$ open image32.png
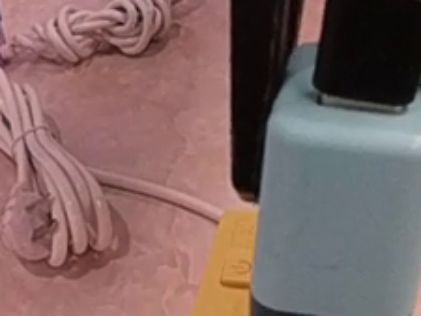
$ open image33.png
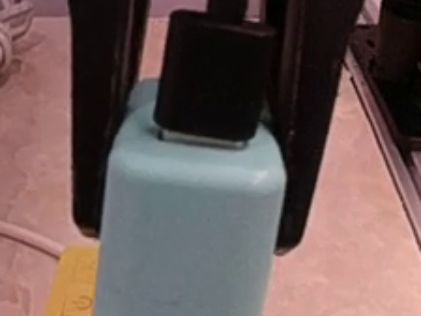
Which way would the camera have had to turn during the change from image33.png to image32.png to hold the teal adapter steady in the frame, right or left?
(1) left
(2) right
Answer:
(2)
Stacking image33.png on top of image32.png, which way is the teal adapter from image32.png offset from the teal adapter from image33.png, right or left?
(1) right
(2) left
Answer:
(1)
